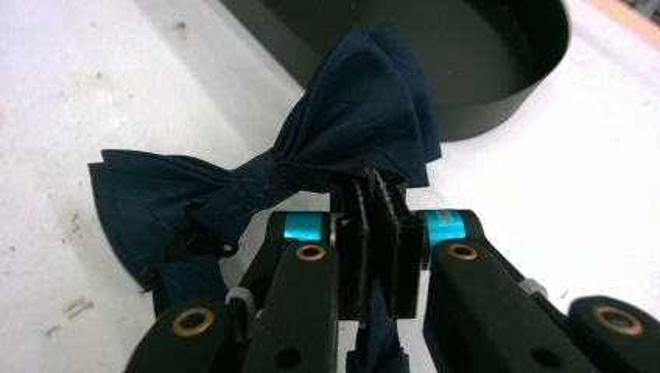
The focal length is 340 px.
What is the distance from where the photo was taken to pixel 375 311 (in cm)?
8.2

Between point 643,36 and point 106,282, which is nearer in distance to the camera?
point 106,282

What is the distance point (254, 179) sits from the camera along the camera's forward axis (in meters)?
0.089

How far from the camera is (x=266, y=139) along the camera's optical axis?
159 millimetres

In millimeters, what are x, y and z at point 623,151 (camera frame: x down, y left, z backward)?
(-19, -159, -181)

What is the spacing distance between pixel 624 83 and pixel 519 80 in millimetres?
77

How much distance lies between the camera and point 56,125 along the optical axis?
14.9cm

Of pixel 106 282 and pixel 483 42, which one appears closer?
pixel 106 282

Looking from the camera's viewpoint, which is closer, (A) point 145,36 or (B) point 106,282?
(B) point 106,282

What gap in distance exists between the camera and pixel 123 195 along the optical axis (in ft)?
0.298

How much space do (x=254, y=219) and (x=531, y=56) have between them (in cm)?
17.9

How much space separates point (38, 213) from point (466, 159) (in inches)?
7.34

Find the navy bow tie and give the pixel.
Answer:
(312,167)

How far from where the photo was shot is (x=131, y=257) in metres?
0.098

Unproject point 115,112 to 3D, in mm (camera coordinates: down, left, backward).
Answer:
(-34, 99, -156)

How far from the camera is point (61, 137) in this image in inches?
5.79

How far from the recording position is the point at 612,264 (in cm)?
15.0

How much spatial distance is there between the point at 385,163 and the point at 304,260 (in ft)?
0.141
